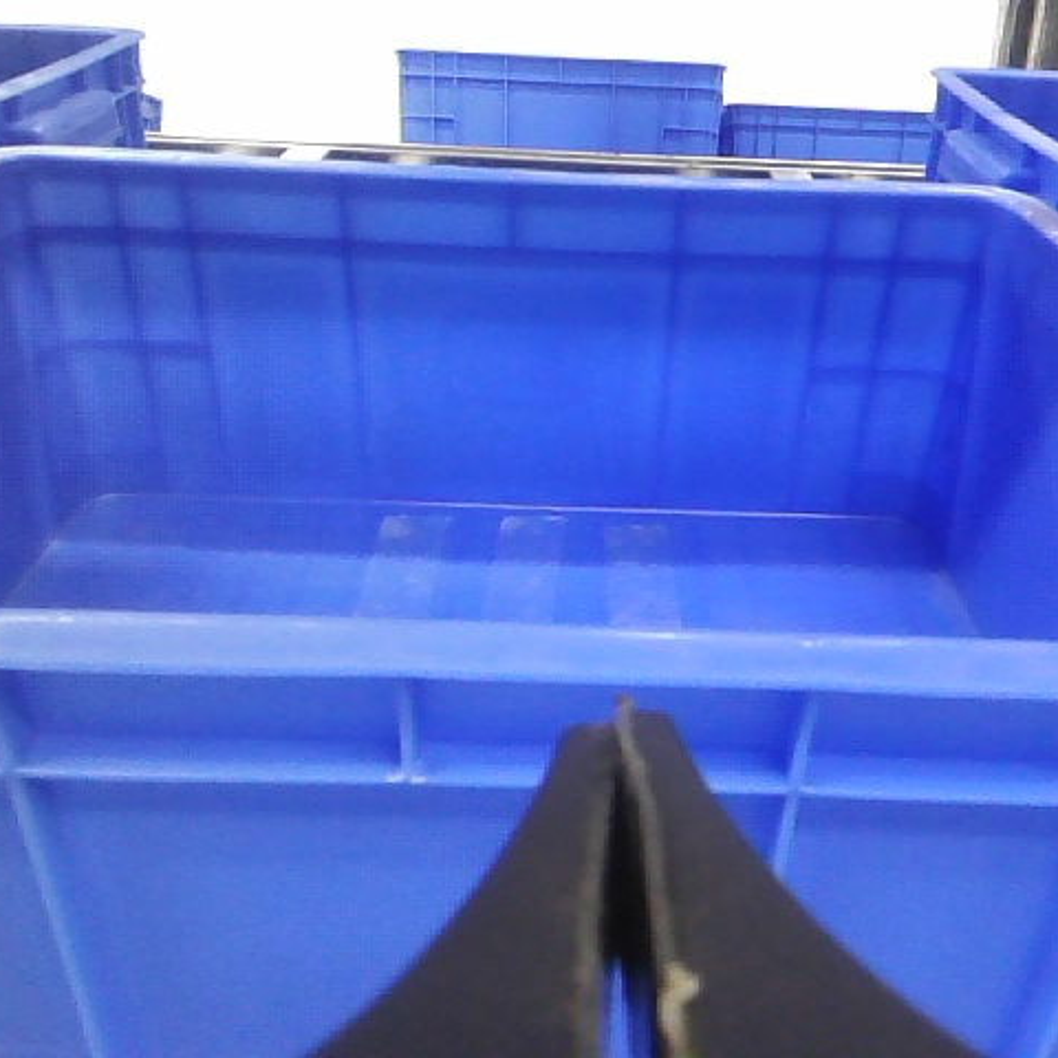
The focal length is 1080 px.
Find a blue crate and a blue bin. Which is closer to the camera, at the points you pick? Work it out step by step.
Blue crate: at (459, 98), depth ≈ 107.9 cm
Blue bin: at (318, 479), depth ≈ 47.0 cm
Comparison: 47.0 < 107.9
Closer: blue bin
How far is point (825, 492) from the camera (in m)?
0.478
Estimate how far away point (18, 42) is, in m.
0.649
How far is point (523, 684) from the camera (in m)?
0.177
